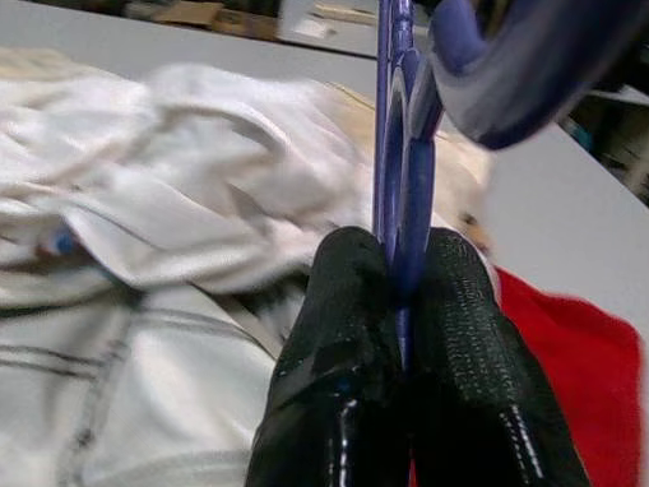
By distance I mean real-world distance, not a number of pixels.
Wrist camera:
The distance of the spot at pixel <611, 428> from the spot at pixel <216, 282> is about 20 centimetres.
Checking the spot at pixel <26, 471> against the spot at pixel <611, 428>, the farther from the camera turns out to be the spot at pixel <611, 428>.
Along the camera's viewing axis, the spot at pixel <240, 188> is 24 centimetres out.
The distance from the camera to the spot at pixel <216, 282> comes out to 22 centimetres.
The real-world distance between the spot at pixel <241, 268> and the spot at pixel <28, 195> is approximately 11 centimetres.
